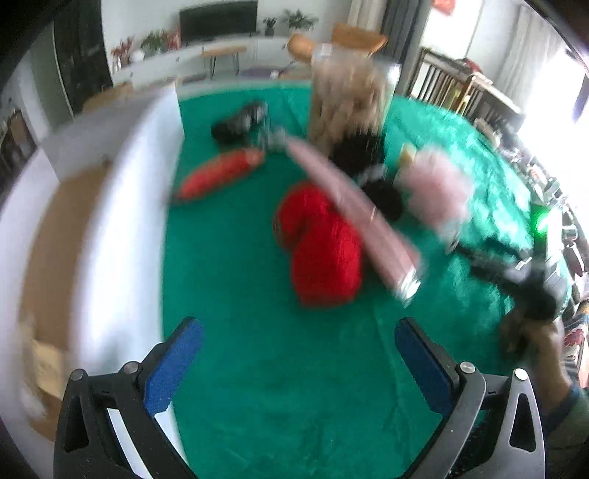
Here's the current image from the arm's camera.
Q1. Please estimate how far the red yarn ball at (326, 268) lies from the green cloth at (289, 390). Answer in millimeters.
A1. 109 mm

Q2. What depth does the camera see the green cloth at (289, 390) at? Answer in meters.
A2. 0.169 m

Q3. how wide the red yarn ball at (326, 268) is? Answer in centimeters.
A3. 5.8 cm

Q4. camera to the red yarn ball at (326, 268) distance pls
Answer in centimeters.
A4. 16.8 cm

